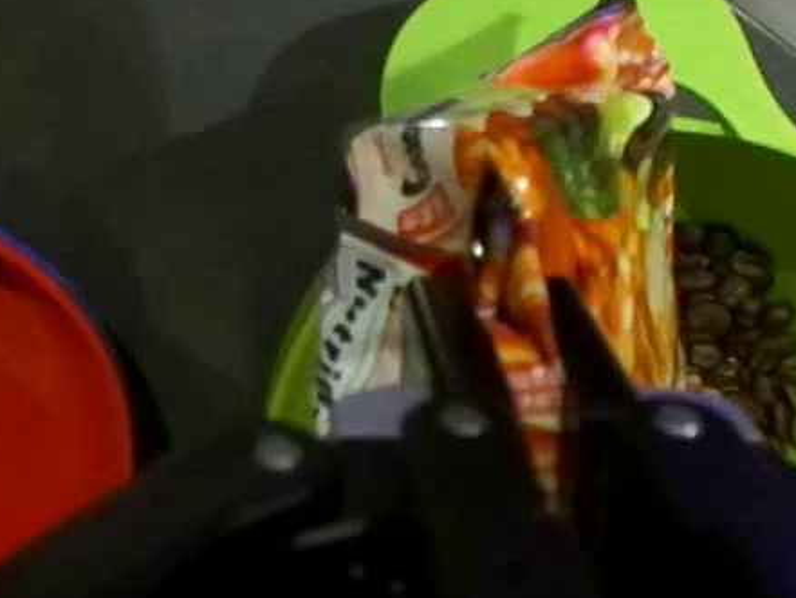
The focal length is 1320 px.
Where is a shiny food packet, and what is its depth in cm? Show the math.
Position in the image: (515, 181)
Opposite edges: (336, 253), (670, 244)
Apparent span = √((670 − 336)² + (253 − 244)²) = 334 px
Actual span ≈ 4.5 cm
Distance from the camera = focal length × actual span / apparent span = 1320 × 4.5 / 334 = 17.8 cm
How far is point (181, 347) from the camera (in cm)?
41.0
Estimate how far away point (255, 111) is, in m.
0.395
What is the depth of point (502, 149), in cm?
16.8
